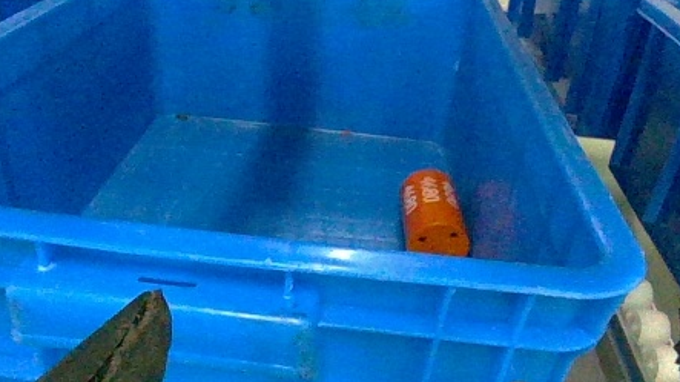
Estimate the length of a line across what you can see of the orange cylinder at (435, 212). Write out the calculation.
Physical size ≈ 4.3 cm
Edge pixels: (402, 217), (459, 210)
Apparent size = √((459 − 402)² + (217 − 210)²) = 57 px
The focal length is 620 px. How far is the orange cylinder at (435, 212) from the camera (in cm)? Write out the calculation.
Distance = focal length × physical size / apparent size = 620 × 4.3 / 57 = 46.8 cm
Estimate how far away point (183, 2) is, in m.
0.571
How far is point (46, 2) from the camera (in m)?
0.407
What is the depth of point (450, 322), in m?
0.210
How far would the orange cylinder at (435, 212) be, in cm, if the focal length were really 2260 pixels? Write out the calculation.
Distance = focal length × physical size / apparent size = 2260 × 4.3 / 57 = 170.5 cm
